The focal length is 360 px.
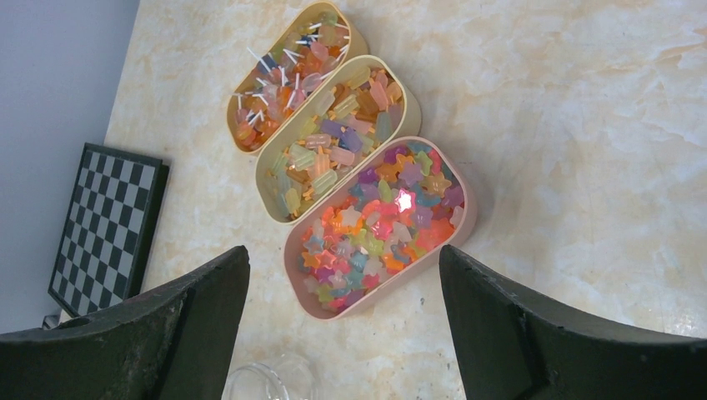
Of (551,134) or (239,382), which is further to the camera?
(239,382)

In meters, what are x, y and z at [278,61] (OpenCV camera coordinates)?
(-0.088, -0.164, 0.416)

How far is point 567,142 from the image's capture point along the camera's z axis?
0.911 feet

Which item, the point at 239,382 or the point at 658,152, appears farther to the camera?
the point at 239,382

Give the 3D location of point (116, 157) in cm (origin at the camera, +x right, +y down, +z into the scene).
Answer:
(-42.6, -8.2, 64.1)

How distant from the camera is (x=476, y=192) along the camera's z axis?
310mm

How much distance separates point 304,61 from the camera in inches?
15.68

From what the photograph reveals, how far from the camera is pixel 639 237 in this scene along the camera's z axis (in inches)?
9.66

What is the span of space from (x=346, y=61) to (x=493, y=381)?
1.063ft

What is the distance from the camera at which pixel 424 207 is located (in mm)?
302

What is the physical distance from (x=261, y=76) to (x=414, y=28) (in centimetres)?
18.3

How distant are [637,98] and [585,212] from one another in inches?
3.53

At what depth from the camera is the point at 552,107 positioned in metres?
0.287

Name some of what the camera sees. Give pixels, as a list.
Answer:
- clear glass jar (267, 382)

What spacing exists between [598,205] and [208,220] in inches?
17.92

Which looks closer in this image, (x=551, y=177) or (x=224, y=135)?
(x=551, y=177)

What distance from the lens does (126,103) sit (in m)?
0.697

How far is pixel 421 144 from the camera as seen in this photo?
0.303 meters
